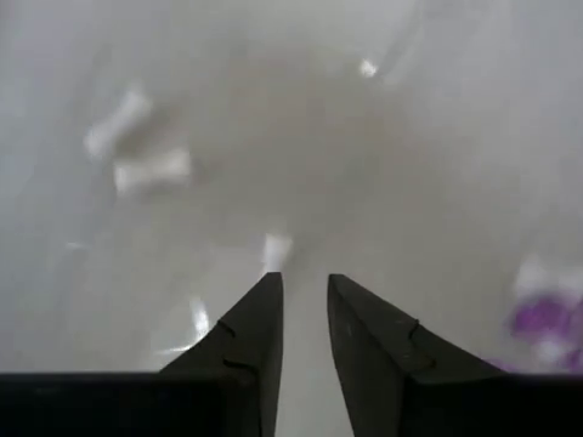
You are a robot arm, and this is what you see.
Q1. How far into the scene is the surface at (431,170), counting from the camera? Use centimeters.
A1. 13.0 centimeters

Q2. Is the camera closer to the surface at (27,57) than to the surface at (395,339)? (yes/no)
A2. no

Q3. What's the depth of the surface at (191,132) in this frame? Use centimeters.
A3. 12.2 centimeters

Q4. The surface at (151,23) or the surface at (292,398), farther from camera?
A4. the surface at (292,398)

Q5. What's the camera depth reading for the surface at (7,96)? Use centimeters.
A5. 11.6 centimeters

